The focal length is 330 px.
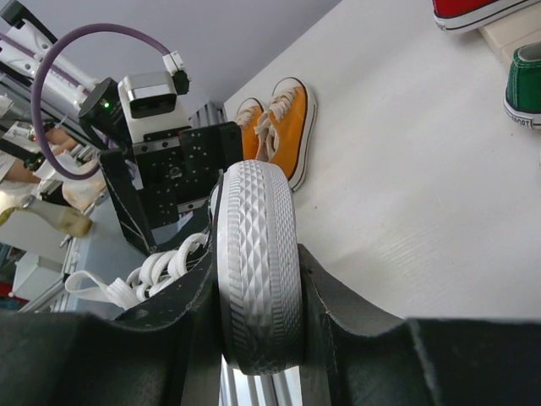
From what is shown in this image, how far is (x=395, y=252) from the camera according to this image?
368 mm

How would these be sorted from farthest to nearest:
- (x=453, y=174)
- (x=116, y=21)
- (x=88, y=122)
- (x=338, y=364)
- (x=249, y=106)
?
(x=116, y=21)
(x=249, y=106)
(x=453, y=174)
(x=88, y=122)
(x=338, y=364)

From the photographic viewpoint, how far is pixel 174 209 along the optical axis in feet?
1.171

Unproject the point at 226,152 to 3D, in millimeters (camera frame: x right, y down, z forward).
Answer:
(-44, -54, 338)

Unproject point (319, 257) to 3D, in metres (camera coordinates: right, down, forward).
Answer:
(0.064, 0.067, 0.427)

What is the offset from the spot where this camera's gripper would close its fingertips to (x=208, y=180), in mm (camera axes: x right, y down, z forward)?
(-65, -48, 218)

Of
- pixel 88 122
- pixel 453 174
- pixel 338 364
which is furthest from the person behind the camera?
pixel 453 174

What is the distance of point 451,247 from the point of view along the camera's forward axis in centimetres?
33.4

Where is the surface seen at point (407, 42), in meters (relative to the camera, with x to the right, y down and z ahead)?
(0.219, -0.261, 0.525)

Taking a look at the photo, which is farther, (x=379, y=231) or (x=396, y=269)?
(x=379, y=231)

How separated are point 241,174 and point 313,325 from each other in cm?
5.8

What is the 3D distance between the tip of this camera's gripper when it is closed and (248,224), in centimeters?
4.4

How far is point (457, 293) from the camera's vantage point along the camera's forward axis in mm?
310

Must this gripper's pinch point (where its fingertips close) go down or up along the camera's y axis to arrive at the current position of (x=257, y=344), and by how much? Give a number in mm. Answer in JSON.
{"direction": "down", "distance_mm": 22}

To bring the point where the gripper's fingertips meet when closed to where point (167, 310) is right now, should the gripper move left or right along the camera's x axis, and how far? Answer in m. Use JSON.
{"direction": "left", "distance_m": 0.020}

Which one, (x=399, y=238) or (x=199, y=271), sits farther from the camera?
(x=399, y=238)

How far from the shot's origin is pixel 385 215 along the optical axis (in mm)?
398

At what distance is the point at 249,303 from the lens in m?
0.100

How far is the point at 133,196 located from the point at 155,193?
40mm

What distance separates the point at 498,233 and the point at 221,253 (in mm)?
313

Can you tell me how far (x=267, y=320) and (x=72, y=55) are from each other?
2.866ft

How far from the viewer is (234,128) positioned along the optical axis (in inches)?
13.23

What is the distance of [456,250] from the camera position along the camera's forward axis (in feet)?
1.081

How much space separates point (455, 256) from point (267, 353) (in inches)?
11.50

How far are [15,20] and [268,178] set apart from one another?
0.515 meters

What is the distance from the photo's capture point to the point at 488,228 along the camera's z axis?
321 mm

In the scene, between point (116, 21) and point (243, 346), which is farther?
point (116, 21)
